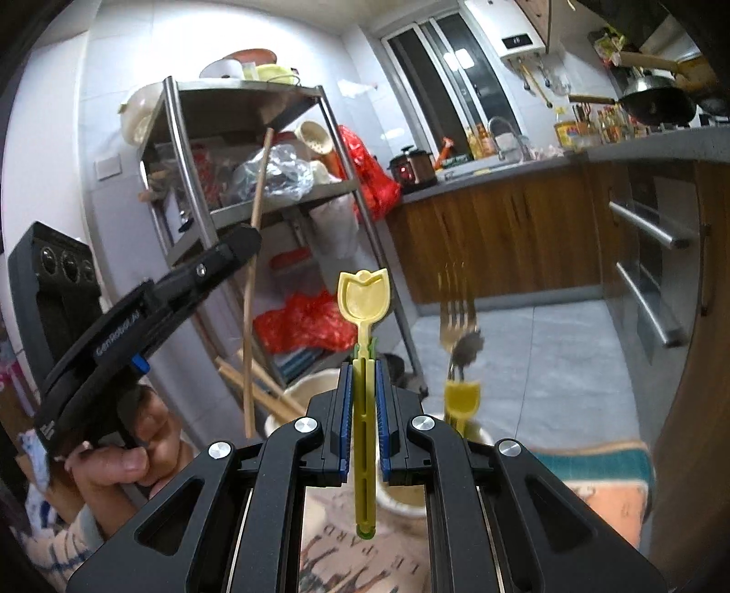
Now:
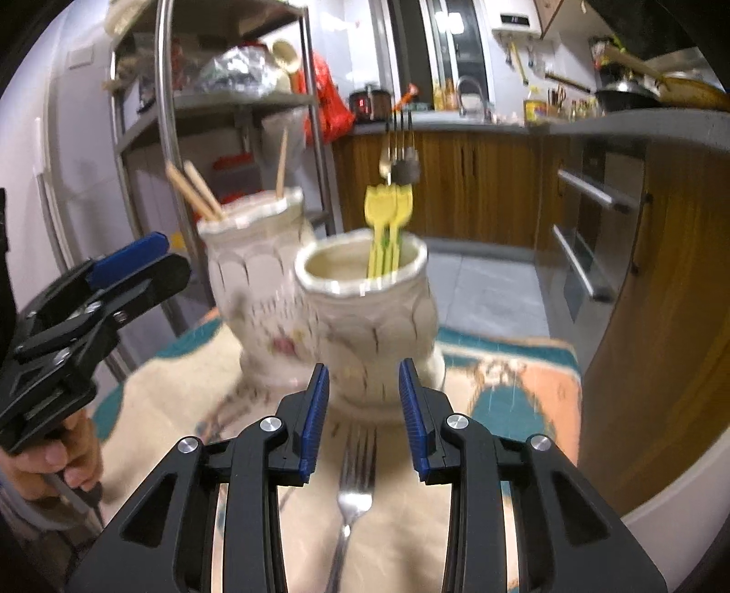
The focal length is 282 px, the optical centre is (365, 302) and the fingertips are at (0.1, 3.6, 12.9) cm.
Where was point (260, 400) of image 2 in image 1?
[346, 539]
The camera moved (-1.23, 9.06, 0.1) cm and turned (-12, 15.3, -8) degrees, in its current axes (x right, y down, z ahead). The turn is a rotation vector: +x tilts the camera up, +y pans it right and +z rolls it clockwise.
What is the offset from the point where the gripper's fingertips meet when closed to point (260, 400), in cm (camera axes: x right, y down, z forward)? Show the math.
Same point in image 1: (346, 539)
Lens distortion: too large to triangulate
Depth by eye ≈ 22.5 cm
Right of the camera ≈ -9.2 cm
Down from the camera ≈ 8.7 cm
Offset = (right, down, depth) - fingertips = (-9.2, 8.7, 22.5) - (0.1, 3.6, 12.9) = (-9.3, 5.1, 9.6) cm
Is that point where the fingertips would close? no
